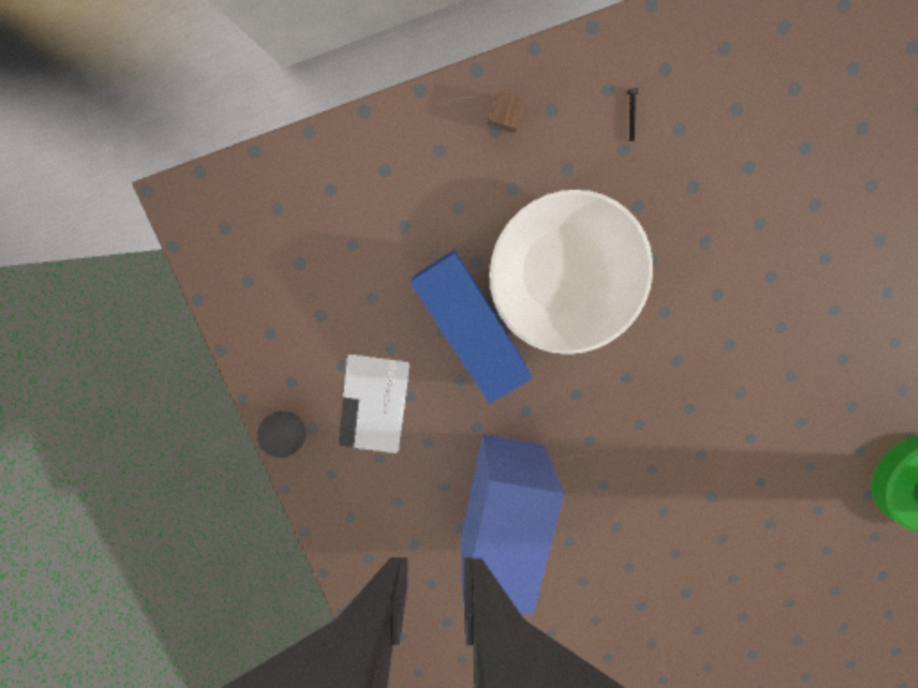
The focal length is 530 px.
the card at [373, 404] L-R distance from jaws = Left by 2.7 inches
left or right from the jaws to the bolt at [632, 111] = Right
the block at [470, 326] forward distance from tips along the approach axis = 11.6 inches
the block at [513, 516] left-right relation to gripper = Right
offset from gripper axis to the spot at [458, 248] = Right by 0.2 inches, up by 2.4 inches
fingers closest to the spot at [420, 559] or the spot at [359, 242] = The spot at [359, 242]
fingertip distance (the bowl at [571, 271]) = 14.2 inches
